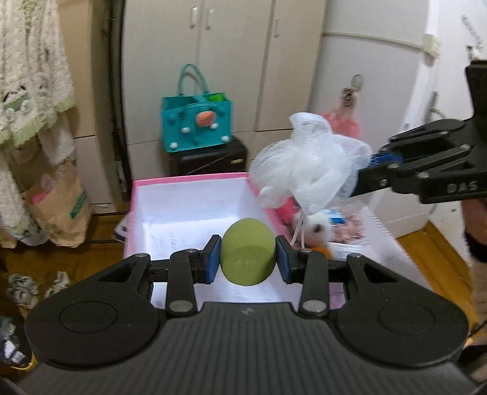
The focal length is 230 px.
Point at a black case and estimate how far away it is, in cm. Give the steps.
Position in the image: (225, 158)
Edge pixels: (169, 158), (247, 153)
Span in the image = sqrt((247 - 169)^2 + (158 - 153)^2) = 78 px
Actual span: about 35.6 cm
Distance = focal length * actual span / span in the image = 230 * 35.6 / 78 = 105.0 cm
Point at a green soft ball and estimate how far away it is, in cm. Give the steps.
Position in the image: (247, 261)
Edge pixels: (220, 251), (274, 252)
Span in the image = sqrt((274 - 220)^2 + (252 - 251)^2) = 54 px
Actual span: about 3.3 cm
Distance = focal length * actual span / span in the image = 230 * 3.3 / 54 = 14.1 cm
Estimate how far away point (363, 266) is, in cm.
8.8
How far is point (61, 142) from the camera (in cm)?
81.3
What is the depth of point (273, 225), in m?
0.331
